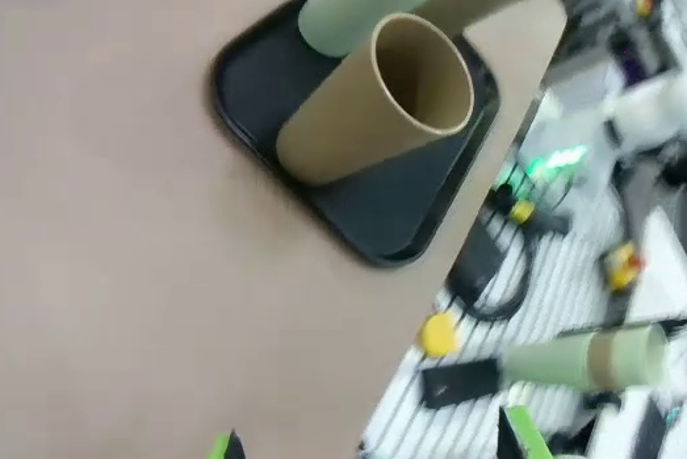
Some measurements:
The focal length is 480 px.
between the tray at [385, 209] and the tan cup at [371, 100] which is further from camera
The tray.
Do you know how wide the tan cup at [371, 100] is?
7.3 cm.
